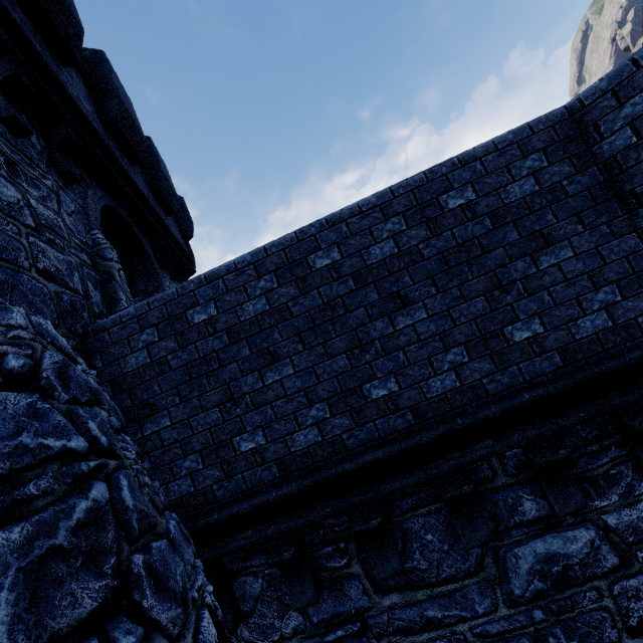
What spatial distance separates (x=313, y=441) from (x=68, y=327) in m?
3.01

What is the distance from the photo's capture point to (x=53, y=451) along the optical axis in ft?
6.28

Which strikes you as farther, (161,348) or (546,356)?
(161,348)

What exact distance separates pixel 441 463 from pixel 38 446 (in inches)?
129

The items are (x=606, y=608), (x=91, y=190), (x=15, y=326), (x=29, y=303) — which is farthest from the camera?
(x=91, y=190)

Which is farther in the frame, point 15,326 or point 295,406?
point 295,406

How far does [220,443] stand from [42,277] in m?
2.63

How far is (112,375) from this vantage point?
3.72 metres

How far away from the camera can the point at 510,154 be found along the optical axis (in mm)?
3322

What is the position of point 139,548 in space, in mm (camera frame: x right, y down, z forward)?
(-1193, 1482, 2104)

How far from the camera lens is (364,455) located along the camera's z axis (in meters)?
3.25

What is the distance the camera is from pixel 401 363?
3.30 meters

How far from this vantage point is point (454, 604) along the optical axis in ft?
11.5

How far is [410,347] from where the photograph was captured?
10.8ft

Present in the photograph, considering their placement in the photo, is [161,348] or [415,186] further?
[161,348]

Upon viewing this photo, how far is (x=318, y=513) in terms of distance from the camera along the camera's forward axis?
336cm

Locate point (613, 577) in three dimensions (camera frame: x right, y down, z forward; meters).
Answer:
(3.03, 2.65, 3.33)

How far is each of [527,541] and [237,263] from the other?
4.38m

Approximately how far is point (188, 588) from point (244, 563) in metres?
1.77

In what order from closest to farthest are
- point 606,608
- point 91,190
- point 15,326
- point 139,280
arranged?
point 15,326 → point 606,608 → point 91,190 → point 139,280

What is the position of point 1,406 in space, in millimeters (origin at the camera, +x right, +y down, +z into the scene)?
(-1929, 512, 1938)

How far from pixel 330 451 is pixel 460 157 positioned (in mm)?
3374

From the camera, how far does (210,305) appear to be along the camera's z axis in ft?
11.9
